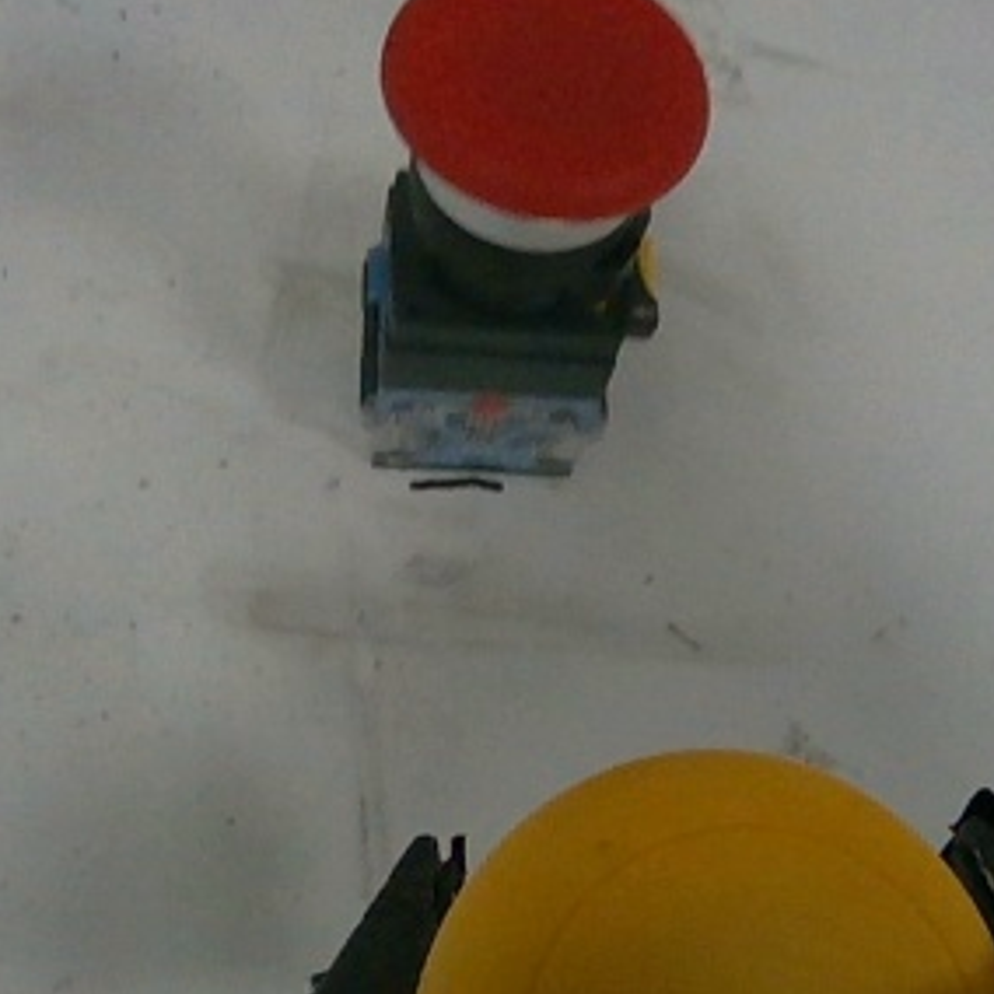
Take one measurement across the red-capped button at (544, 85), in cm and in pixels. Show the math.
Actual span ≈ 3.7 cm
Edge pixels: (383, 85), (705, 85)
Apparent span = 705 - 383 = 322 px
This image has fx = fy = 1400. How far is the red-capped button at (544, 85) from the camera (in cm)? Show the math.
Depth = focal length · actual span / apparent span = 1400 · 3.7 / 322 = 16.1 cm
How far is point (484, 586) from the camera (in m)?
0.215
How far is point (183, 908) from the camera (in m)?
0.189
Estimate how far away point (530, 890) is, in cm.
7.8
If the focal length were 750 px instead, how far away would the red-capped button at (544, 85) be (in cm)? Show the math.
Depth = focal length · actual span / apparent span = 750 · 3.7 / 322 = 8.6 cm
